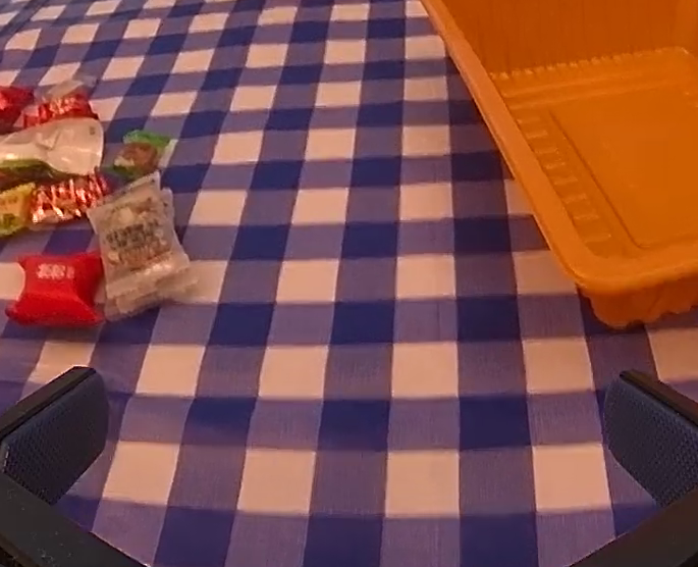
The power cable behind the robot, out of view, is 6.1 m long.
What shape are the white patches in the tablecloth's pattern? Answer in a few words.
Roughly square
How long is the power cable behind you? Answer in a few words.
6.1 m
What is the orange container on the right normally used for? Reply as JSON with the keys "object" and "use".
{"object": "orange container", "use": "holding or storing items"}
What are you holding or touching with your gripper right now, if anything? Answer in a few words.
Nothing, the gripper is empty
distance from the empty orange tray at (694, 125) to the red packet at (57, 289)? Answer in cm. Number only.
36.4
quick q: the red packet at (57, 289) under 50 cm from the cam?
Yes.
